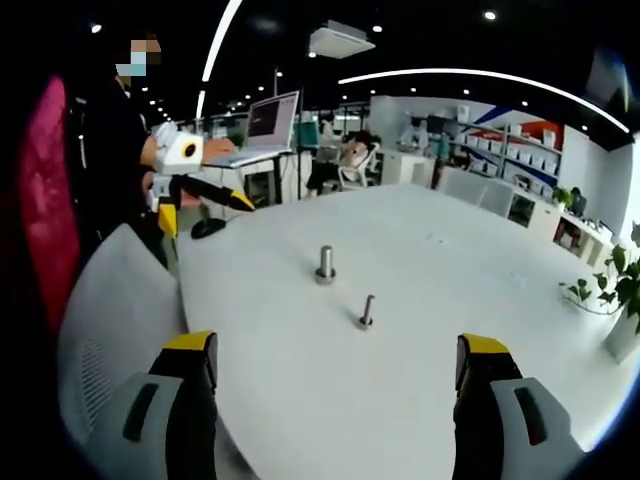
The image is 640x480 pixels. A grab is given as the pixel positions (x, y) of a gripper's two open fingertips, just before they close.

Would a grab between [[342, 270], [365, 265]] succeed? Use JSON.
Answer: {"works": false, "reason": "misses"}

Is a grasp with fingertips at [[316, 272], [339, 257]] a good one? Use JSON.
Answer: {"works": true}

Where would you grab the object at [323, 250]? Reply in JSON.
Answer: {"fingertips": [[314, 265], [337, 261]]}

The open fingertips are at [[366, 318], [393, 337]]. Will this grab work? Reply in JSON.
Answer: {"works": false, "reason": "finger_hits_object"}

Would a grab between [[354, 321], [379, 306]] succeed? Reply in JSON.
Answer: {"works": true}

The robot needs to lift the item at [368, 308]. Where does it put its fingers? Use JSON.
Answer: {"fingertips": [[360, 305], [375, 322]]}

